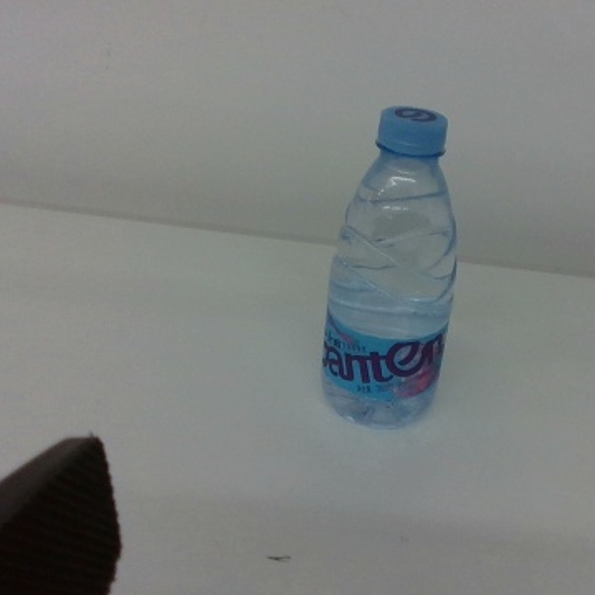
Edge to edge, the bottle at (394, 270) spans 5.9 cm.
